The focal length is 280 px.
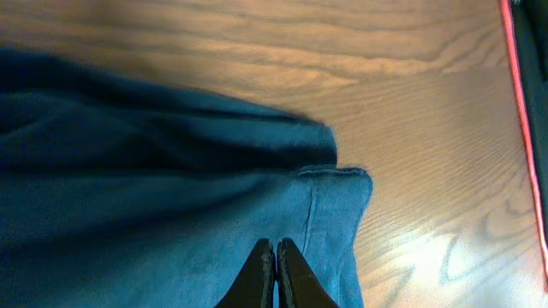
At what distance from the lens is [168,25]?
0.167 metres

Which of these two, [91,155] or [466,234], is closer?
[91,155]

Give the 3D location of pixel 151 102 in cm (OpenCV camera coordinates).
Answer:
(-7.1, -3.0, 15.9)

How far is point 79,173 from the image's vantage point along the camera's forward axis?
13.6 centimetres

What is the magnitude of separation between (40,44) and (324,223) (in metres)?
0.202

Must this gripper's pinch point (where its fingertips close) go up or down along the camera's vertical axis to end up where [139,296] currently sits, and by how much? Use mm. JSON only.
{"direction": "down", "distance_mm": 41}

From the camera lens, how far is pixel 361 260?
0.233 meters

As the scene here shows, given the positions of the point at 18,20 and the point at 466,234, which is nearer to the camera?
the point at 18,20

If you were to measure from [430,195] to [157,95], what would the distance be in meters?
0.273

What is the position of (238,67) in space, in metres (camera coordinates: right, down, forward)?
(-0.026, -0.059, 0.188)

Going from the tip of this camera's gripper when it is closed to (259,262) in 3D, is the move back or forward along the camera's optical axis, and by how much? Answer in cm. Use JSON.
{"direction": "back", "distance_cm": 2.2}

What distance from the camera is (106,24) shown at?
0.150 m

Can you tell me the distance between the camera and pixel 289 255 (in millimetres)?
77

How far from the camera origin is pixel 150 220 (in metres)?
0.150

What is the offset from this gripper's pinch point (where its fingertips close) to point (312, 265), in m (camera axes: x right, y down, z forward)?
(0.028, 0.049, 0.111)

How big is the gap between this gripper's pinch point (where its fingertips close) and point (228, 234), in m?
0.083

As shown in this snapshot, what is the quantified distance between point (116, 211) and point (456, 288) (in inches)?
13.46

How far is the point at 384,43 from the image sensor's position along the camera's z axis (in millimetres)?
268

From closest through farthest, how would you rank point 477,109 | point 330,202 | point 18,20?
1. point 18,20
2. point 330,202
3. point 477,109

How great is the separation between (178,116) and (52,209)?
0.076 metres

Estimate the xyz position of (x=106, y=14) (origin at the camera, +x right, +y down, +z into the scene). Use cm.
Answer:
(-9.3, -7.6, 15.1)

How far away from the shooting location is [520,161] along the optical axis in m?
0.403

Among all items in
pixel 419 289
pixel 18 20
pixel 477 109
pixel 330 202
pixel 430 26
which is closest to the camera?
pixel 18 20

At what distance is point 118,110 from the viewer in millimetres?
147

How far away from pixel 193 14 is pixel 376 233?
223mm

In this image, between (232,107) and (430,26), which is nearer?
(232,107)

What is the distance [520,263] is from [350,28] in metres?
0.401
